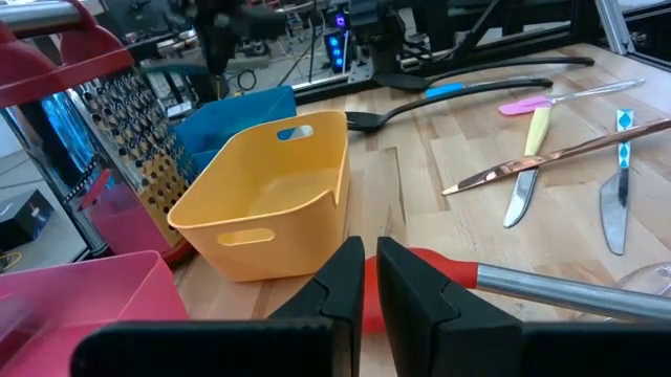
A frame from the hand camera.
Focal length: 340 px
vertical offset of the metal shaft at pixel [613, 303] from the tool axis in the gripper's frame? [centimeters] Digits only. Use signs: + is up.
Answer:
-6.2
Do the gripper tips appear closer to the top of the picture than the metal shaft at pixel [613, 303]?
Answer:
yes
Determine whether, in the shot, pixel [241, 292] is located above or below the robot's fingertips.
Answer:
below
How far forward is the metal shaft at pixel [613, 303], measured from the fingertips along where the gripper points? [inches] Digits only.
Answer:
2.1
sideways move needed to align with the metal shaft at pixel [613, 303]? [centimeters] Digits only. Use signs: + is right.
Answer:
+13.8
